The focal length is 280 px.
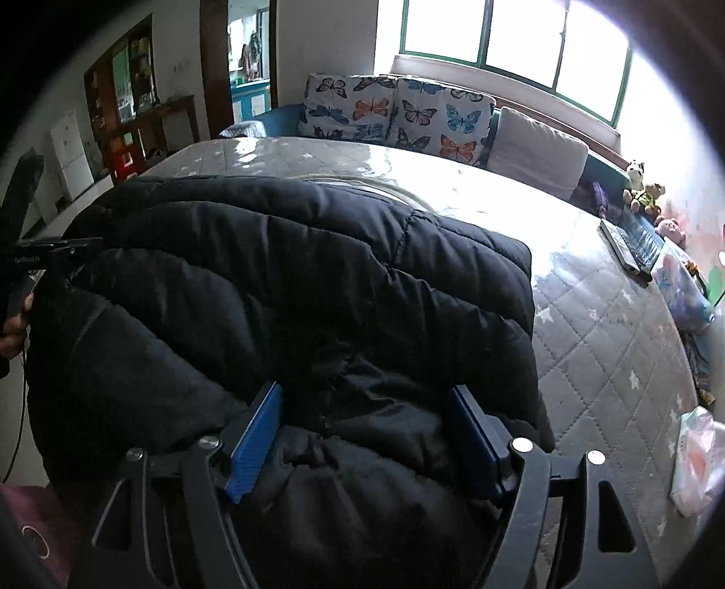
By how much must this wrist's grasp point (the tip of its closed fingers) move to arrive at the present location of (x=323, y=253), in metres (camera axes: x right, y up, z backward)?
(-0.022, 0.067, -0.005)

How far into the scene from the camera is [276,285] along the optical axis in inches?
5.26

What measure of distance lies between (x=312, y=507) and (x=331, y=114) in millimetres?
2045

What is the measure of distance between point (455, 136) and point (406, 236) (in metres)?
1.65

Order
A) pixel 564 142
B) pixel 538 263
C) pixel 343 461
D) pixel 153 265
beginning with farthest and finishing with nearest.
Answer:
pixel 564 142 → pixel 538 263 → pixel 153 265 → pixel 343 461

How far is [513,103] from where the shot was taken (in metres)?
1.26

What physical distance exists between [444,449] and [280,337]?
0.295 ft

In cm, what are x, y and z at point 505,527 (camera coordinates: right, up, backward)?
(3.1, -4.7, -4.2)

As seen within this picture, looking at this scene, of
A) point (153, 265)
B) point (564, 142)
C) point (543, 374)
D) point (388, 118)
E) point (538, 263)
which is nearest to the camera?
point (153, 265)

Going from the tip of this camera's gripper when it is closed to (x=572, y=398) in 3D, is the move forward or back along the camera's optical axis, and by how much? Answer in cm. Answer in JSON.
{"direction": "forward", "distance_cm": 4.0}

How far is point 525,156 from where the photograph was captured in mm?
1212

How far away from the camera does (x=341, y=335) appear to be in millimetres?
131

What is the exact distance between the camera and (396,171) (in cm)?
40.8

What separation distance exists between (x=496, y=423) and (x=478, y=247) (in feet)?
0.32

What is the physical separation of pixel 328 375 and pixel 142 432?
9.4 centimetres

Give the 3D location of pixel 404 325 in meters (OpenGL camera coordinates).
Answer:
(0.018, -0.005, -0.128)

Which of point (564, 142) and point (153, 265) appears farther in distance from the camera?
point (564, 142)

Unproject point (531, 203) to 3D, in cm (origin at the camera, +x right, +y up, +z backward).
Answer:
(28.2, 19.1, -38.4)

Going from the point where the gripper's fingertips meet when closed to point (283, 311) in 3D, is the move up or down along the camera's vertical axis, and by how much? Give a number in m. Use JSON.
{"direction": "up", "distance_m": 0.038}

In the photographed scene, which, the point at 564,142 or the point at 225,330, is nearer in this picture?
the point at 225,330

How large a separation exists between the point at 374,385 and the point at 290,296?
0.06 m

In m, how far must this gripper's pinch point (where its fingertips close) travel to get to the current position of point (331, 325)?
0.04

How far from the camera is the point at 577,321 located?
0.22 m

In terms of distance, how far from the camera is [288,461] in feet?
0.31

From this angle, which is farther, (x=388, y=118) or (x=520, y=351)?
(x=388, y=118)

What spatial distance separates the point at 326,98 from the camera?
147.2 centimetres

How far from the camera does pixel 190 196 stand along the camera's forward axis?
0.481 ft
